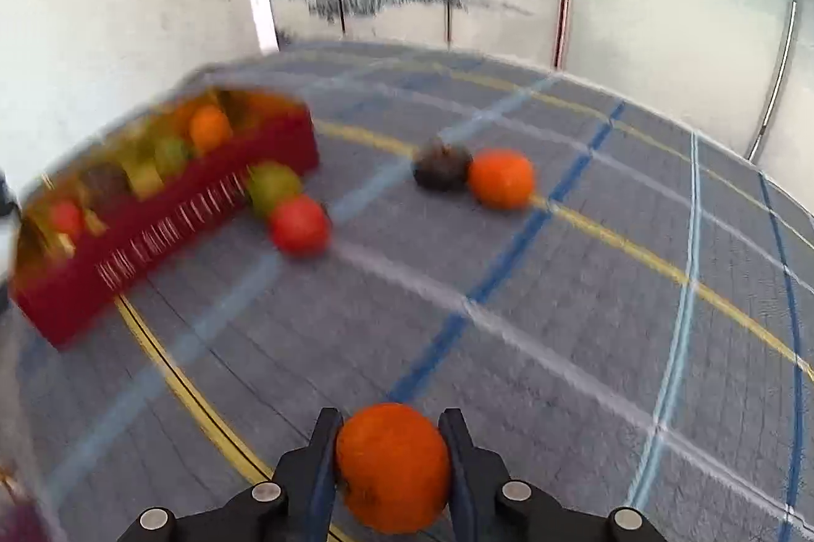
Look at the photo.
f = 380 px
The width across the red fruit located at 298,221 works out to 3.2 centimetres.
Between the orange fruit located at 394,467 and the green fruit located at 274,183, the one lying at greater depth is the green fruit.
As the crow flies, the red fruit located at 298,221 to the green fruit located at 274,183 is 3.9 centimetres.
